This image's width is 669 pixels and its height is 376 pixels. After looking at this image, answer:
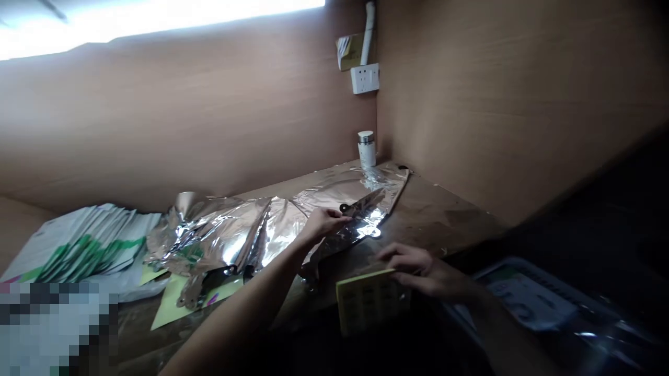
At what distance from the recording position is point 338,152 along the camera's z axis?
72.8 centimetres

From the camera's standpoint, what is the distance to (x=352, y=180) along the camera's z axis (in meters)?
0.648

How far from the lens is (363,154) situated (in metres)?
0.648

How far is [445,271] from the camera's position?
24.7 cm

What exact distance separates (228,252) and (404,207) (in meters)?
0.490

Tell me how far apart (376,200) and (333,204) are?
14.1cm

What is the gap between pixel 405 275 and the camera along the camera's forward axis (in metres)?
0.261

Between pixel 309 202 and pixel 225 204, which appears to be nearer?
pixel 309 202

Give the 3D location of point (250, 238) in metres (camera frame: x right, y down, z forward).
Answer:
(-0.240, 0.189, 0.450)

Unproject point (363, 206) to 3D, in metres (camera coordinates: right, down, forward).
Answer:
(0.073, 0.077, 0.470)

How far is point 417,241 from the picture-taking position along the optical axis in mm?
401

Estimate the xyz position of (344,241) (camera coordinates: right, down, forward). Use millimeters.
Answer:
(16, 192, 437)

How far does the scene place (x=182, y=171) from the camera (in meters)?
0.643

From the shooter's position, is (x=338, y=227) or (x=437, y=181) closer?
(x=338, y=227)

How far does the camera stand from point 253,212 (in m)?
0.512

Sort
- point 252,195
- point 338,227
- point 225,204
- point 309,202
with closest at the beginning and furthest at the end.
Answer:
point 338,227 → point 309,202 → point 225,204 → point 252,195

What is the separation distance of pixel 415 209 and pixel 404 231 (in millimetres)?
99

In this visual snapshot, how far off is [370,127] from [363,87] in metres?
0.186

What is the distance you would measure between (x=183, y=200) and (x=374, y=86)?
2.667 ft

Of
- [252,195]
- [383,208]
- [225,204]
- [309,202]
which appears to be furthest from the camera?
[252,195]

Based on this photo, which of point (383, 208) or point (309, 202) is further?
point (309, 202)

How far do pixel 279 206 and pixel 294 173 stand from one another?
248mm

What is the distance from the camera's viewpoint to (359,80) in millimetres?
517
